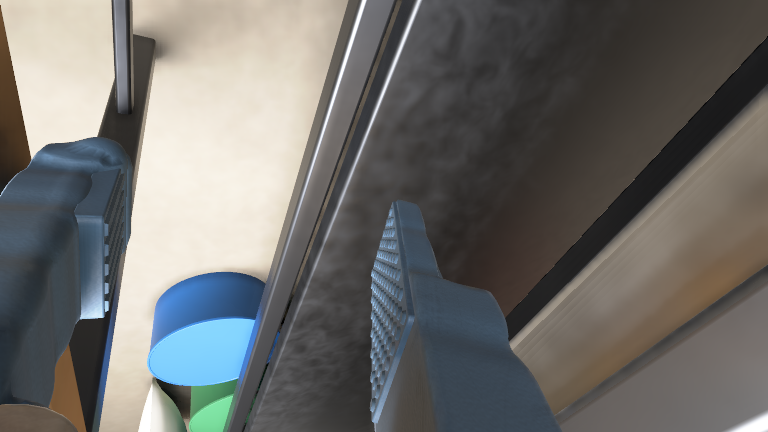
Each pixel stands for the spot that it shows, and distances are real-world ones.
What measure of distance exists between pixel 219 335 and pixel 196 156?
0.59m

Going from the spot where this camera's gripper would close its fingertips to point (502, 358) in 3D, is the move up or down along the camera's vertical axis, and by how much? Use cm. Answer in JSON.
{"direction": "down", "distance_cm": 1.8}

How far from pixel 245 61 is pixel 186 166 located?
332 millimetres

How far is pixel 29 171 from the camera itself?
0.09m

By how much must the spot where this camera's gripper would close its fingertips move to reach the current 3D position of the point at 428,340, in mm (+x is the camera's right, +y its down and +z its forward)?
(9, 14, -76)

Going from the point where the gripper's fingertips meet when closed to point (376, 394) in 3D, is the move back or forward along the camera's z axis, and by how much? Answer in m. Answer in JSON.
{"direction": "back", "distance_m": 0.058}

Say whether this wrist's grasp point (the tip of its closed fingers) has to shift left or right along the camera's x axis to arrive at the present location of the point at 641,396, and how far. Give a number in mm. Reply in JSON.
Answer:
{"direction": "right", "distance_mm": 134}

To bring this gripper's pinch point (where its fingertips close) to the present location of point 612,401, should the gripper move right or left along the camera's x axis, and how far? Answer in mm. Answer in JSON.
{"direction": "right", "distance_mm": 126}

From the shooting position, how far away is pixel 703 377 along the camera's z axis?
0.580 ft

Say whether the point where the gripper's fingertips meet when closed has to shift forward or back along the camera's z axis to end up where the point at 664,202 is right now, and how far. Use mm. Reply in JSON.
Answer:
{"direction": "forward", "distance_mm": 91}

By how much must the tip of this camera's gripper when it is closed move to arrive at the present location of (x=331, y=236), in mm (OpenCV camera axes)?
(-112, 36, 691)

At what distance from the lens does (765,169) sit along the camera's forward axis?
0.20m

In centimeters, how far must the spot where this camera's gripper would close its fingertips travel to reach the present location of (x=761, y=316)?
16.2

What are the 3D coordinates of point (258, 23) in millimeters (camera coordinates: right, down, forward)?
(-275, -422, 851)

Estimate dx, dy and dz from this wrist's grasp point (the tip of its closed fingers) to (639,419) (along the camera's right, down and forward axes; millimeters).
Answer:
(133, 97, 55)

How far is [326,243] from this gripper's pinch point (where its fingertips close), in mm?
714

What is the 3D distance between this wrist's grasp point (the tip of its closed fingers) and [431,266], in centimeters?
4.9

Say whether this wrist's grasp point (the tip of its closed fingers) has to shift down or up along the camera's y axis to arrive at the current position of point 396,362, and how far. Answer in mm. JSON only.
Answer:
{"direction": "down", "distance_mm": 23}

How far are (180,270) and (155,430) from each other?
0.73 m

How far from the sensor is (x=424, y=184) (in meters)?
0.82
